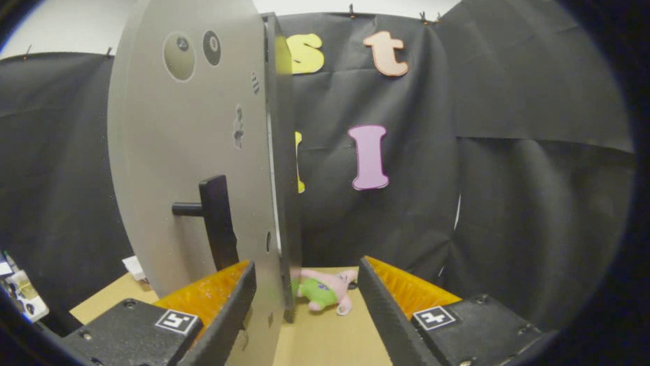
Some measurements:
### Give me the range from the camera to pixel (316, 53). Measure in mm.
852 millimeters

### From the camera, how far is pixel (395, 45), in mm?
813 millimeters

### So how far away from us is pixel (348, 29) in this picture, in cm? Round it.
83 centimeters

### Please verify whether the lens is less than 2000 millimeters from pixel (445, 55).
yes

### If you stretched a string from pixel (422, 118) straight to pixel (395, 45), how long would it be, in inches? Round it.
16 inches

